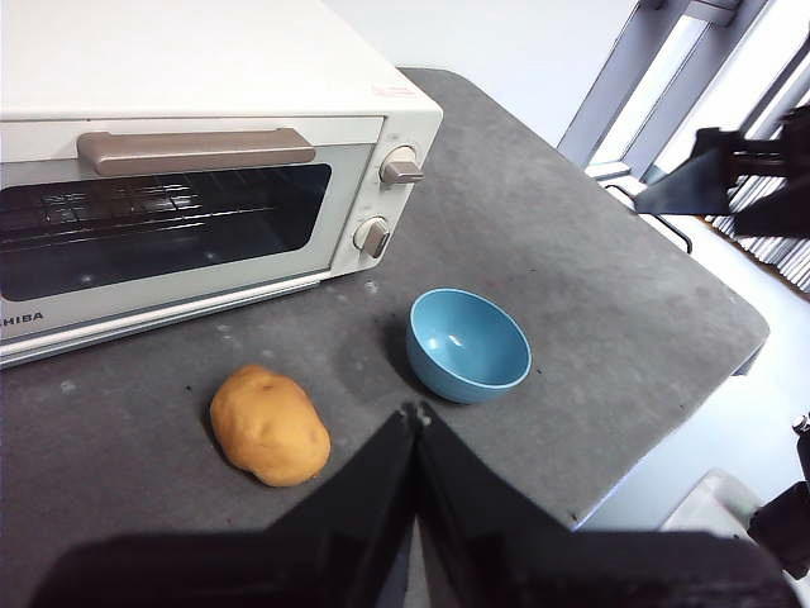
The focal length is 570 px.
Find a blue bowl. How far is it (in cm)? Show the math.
Position in the image: (468, 348)
Edges: (406, 346), (528, 346)
Apparent size = 528 - 406 = 122 px
Actual size ~ 11.7 cm
Depth = focal length * actual size / apparent size = 570 * 11.7 / 122 = 54.7 cm
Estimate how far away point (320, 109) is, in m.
0.392
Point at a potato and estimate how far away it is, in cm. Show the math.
Position in the image: (271, 433)
Edges: (237, 370), (297, 483)
Apparent size = sqrt((297 - 237)**2 + (483 - 370)**2) = 128 px
Actual size ~ 8.9 cm
Depth = focal length * actual size / apparent size = 570 * 8.9 / 128 = 39.6 cm
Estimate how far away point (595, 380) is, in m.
0.630
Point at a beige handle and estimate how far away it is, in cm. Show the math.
Position in the image: (156, 152)
Edges: (79, 154), (314, 149)
Apparent size = sqrt((314 - 79)**2 + (154 - 149)**2) = 235 px
Actual size ~ 13.3 cm
Depth = focal length * actual size / apparent size = 570 * 13.3 / 235 = 32.3 cm
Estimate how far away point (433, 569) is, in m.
0.103
